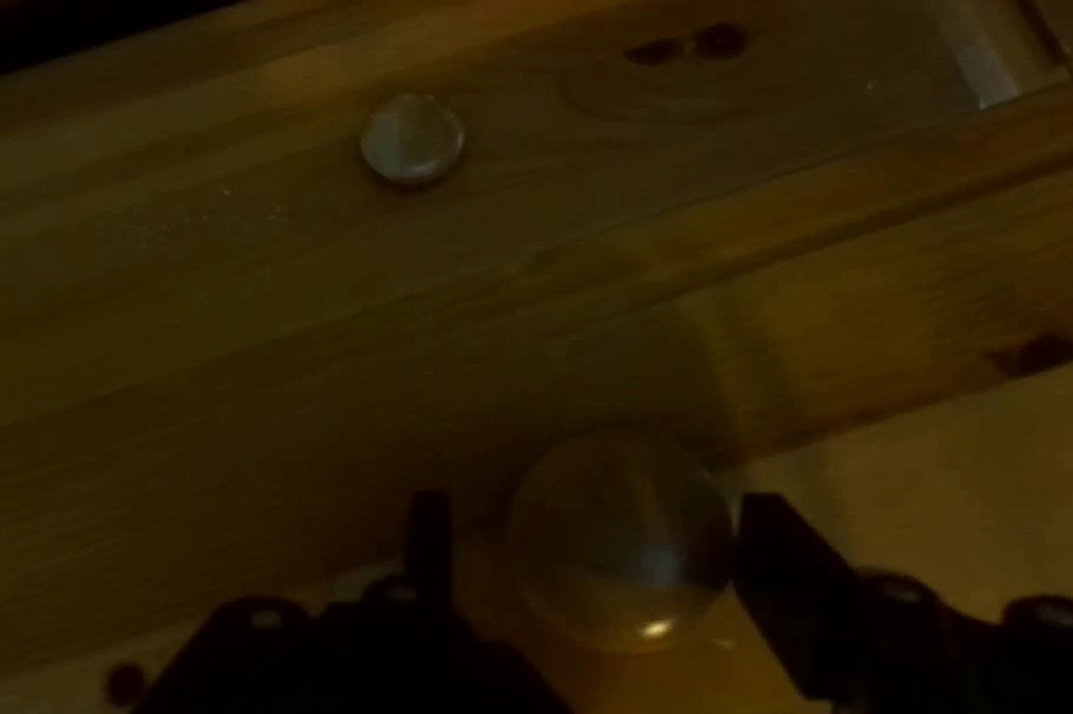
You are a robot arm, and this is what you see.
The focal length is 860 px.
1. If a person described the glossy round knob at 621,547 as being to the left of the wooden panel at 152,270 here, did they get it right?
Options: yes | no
no
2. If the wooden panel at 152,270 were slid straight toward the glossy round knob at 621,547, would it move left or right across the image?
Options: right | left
right
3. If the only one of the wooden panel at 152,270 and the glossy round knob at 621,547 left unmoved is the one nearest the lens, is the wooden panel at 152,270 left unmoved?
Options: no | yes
no
